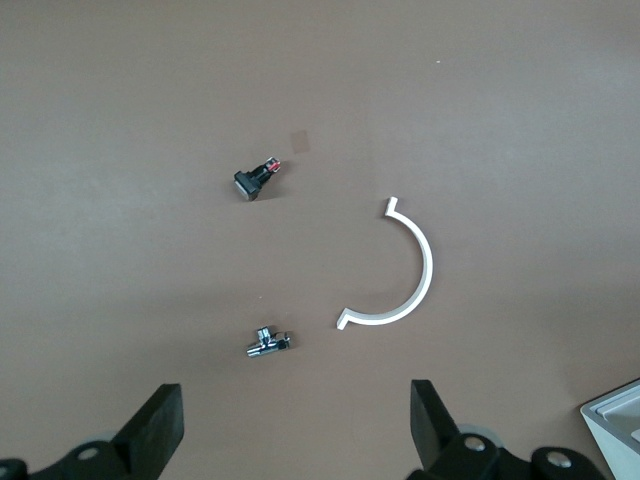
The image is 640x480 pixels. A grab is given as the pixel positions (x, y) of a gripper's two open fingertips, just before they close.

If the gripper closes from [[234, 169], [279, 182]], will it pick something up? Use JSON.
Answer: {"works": true}

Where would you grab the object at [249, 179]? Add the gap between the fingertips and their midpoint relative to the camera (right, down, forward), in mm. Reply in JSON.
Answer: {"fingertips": [[251, 166], [265, 196]], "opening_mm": 45, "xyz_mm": [-86, -84, 519]}

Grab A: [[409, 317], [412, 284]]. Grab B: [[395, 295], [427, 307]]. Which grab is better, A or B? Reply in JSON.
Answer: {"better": "B", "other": "slips"}

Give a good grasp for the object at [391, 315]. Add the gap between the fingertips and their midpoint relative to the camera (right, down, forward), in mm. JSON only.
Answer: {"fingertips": [[410, 281], [432, 290]], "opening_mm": 32, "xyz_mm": [135, 57, 533]}

